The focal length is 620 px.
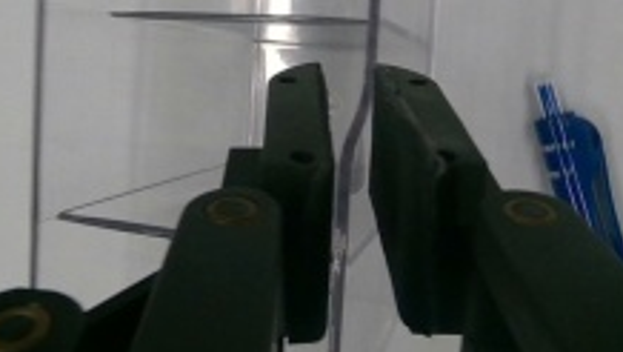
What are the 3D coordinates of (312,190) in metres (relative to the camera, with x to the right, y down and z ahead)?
(0.000, 0.002, 0.080)

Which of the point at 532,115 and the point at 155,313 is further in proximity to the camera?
the point at 532,115

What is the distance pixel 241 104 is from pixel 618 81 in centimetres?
11.9

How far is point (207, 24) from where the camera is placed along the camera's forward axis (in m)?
0.204

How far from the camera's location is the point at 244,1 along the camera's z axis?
0.206 metres

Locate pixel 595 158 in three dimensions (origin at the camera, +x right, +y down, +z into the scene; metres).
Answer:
(0.081, -0.005, 0.178)

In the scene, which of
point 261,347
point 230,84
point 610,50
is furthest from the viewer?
point 230,84

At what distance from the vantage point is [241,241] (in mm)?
70

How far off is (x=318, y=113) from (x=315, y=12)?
11.5 centimetres

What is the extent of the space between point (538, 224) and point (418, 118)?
0.023m

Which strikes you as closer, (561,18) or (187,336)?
(187,336)

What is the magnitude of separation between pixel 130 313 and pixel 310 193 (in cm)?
2.6

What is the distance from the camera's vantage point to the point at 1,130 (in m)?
0.243

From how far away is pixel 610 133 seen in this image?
181 millimetres

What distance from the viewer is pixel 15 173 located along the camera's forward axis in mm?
244

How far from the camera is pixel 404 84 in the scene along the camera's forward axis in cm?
9.8

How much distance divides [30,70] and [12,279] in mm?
84

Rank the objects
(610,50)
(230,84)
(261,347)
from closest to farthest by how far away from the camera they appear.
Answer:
(261,347) < (610,50) < (230,84)

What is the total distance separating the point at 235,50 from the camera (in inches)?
8.20

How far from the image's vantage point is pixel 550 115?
0.178 m

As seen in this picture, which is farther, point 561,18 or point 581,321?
point 561,18

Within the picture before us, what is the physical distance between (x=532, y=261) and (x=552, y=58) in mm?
132

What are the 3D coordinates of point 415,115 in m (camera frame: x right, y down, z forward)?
(0.015, -0.009, 0.090)
